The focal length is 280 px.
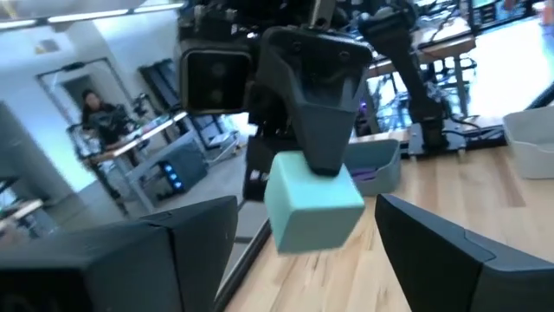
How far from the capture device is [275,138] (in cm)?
17.9

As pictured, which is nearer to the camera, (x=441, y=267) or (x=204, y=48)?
(x=441, y=267)

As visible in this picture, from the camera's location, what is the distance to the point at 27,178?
3.926m

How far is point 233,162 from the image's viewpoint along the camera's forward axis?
12.720ft

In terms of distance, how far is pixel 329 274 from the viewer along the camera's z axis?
1.636 feet

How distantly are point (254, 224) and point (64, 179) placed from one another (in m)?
3.541

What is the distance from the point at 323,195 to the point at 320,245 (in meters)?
0.026

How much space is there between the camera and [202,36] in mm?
172

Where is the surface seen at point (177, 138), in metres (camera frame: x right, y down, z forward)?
(-1.396, -0.283, 3.838)

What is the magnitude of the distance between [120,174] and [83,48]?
221.0 centimetres

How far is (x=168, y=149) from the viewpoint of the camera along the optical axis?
11.551ft

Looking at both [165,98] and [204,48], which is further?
[165,98]

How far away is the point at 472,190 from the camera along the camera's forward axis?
1.792ft

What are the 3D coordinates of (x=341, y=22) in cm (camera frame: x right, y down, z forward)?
(3.4, -7.6, 15.5)

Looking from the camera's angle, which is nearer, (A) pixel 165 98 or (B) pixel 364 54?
(B) pixel 364 54

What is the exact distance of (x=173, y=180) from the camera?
3458mm

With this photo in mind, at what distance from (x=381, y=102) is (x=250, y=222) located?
1.760 metres

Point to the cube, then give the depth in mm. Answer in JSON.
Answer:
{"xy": [312, 204], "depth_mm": 110}
